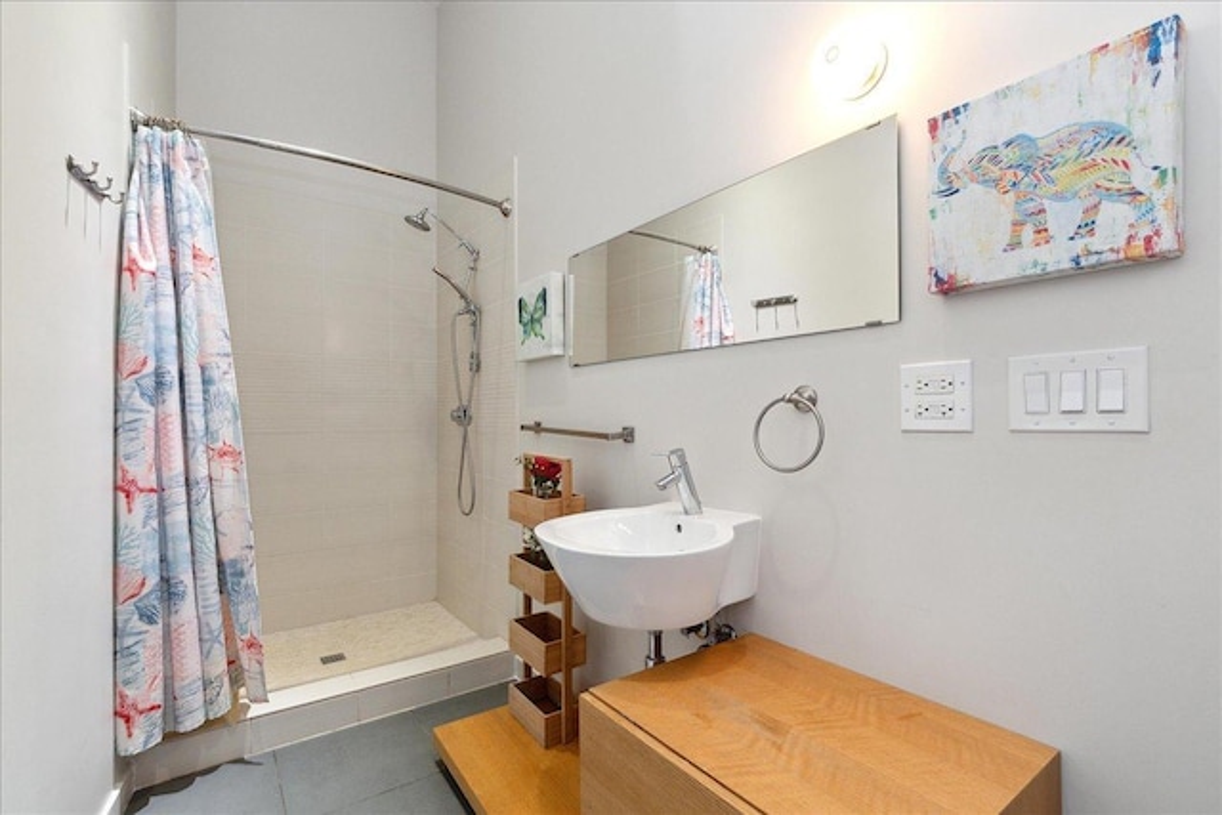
- Can you tell how far the wall mirror at pixel (751, 258) is from the camera?
- From the viewpoint of this photo, the wall mirror at pixel (751, 258) is 1.54 m away.
- need width of the towel ring at pixel (802, 405)
- The towel ring at pixel (802, 405) has a width of 0.14 m.
- How long is the floral shower curtain at pixel (178, 464) in actual size?
- The span of the floral shower curtain at pixel (178, 464) along its longest direction is 1.63 m.
- I'm trying to figure out if the towel ring at pixel (802, 405) or the floral shower curtain at pixel (178, 464) is closer to the camera. Which?
- Looking at the towel ring at pixel (802, 405) and the floral shower curtain at pixel (178, 464), the camera sits closer to the towel ring.
